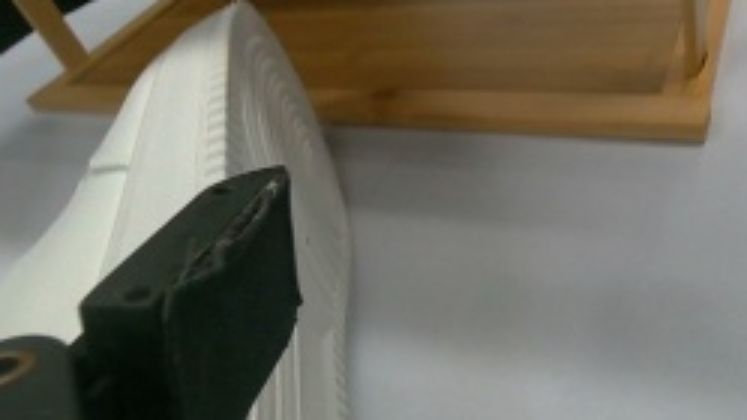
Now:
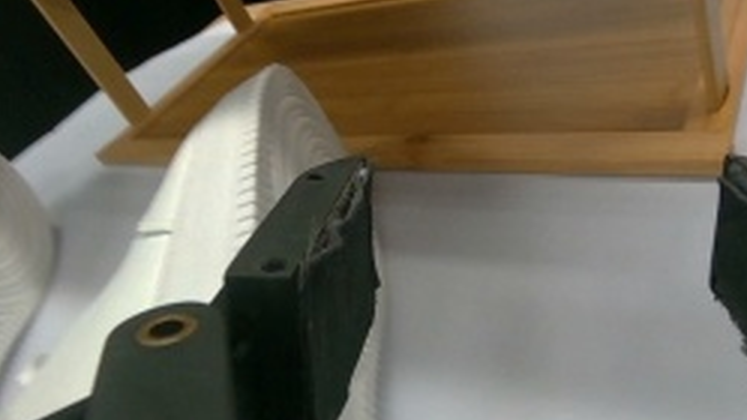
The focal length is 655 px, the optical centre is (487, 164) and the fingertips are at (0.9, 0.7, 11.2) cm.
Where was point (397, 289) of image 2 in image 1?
[363, 249]
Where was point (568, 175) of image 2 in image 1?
[542, 135]
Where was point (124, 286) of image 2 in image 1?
[74, 226]
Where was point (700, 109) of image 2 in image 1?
[678, 74]
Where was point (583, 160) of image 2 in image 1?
[558, 121]
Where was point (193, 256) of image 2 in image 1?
[156, 193]
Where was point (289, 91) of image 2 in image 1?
[255, 31]
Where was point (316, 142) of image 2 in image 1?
[283, 86]
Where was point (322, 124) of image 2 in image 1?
[288, 70]
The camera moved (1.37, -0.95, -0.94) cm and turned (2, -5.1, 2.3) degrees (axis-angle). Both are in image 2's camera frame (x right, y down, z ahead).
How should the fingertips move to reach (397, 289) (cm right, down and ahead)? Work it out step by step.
Match in image 1: (363, 249)
Lens distortion: small
Without the rotation = (363, 249) rotated by (-2, 5.1, -2.3) degrees = (426, 275)
Shift in x = 426 - 397 = 29 px
Pixels from centre = 426 - 487 = -61 px
Depth = (focal length · move right - pixels from centre · move ahead) / shift = (655 · 1.37 - (-61) · (-0.94)) / 29 = (897.35 - 57.34) / 29 = 840.01 / 29 = 29.0 cm
Right of the camera = (x - centre x) · depth / focal length = (397 - 487) · 29.0 / 655 = -4.0 cm
Down from the camera = (y - centre y) · depth / focal length = (289 - 164) · 29.0 / 655 = 5.5 cm
Offset = (right, down, depth) - fingertips = (-4.0, 5.5, 29.0) - (0.9, 0.7, 11.2) = (-4.9, 4.8, 17.8) cm
Between the fingers? no
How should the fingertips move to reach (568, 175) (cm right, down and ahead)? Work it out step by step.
Match in image 1: (542, 135)
Lens distortion: small
Without the rotation = (542, 135) rotated by (-2, 5.1, -2.3) degrees = (600, 154)
Shift in x = 600 - 568 = 32 px
Pixels from centre = 600 - 487 = 113 px
Depth = (focal length · move right - pixels from centre · move ahead) / shift = (655 · 1.37 - 113 · (-0.94)) / 32 = (897.35 - (-106.22)) / 32 = 1003.57 / 32 = 31.4 cm
Right of the camera = (x - centre x) · depth / focal length = (568 - 487) · 31.4 / 655 = 3.9 cm
Down from the camera = (y - centre y) · depth / focal length = (175 - 164) · 31.4 / 655 = 0.5 cm
Offset = (right, down, depth) - fingertips = (3.9, 0.5, 31.4) - (0.9, 0.7, 11.2) = (3.0, -0.2, 20.2) cm
Between the fingers? no
